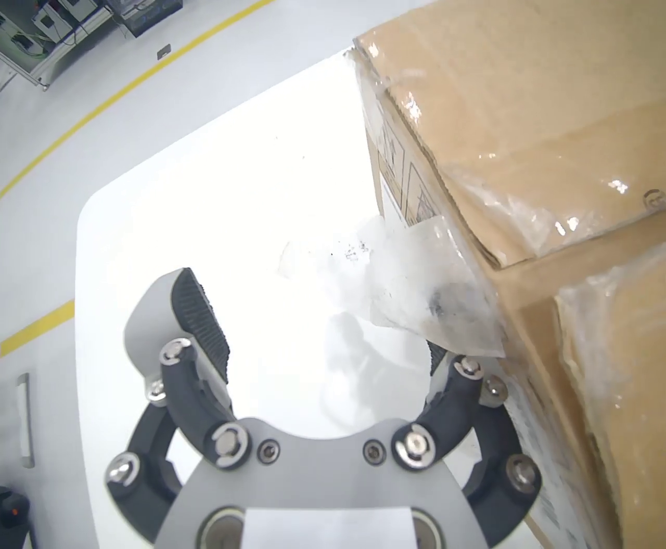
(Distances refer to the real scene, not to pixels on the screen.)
From pixel (313,110) to pixel (509,188) it is 31 cm.
From pixel (116,270) to pixel (155,184) it is 14 cm.
From pixel (391,428) to pixel (569,185) it is 8 cm.
When pixel (313,110) and pixel (391,428) are compared by camera distance, the farther is pixel (313,110).
Between pixel (116,270) and pixel (569,185), the nearer to the camera turns out to be pixel (569,185).
Pixel (159,21) has a depth from the camera of 174 cm.
For pixel (509,188) versus pixel (155,184), the deeper object is pixel (155,184).
